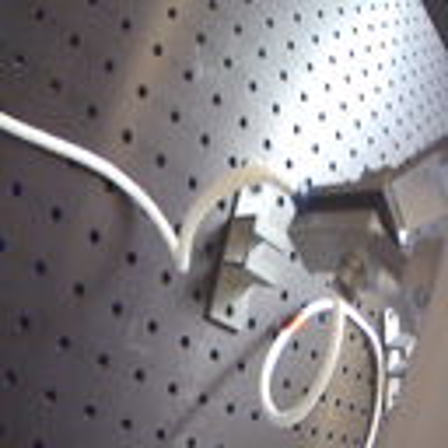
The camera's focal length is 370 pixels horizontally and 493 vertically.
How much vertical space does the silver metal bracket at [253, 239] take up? 29 millimetres
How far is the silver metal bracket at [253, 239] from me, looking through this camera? 261 millimetres
